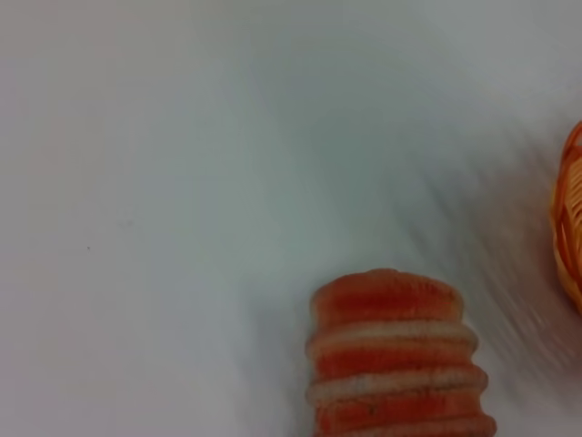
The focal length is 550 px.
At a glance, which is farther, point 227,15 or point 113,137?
point 227,15

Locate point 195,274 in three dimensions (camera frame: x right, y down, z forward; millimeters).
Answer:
(-36, 22, 225)

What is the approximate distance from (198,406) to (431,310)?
92 millimetres

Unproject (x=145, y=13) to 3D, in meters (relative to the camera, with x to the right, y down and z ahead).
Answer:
(-0.067, -0.100, 0.268)

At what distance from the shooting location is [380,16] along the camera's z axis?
0.982 feet

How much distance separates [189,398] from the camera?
20.7 centimetres

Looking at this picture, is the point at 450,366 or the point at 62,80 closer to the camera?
the point at 450,366

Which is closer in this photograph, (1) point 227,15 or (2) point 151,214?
(2) point 151,214

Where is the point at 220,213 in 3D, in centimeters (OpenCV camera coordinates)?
(-2.8, -0.3, 23.7)

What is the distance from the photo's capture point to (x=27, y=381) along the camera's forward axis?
0.647 feet

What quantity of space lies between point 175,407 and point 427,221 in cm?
13.7

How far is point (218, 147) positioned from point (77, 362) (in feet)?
0.349

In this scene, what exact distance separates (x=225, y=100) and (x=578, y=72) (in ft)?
0.661

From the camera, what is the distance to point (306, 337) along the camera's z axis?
22.5 centimetres

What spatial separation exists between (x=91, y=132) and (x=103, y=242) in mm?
51

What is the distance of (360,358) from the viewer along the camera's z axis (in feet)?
0.611

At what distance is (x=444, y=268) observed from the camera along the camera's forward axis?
24.9 centimetres

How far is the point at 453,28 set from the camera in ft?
1.005

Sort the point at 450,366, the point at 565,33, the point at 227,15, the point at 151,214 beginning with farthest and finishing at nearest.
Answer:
1. the point at 565,33
2. the point at 227,15
3. the point at 151,214
4. the point at 450,366

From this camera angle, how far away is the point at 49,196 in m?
0.224

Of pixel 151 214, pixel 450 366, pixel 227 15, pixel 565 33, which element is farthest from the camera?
pixel 565 33

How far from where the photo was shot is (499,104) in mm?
292

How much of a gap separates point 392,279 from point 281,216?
0.205ft
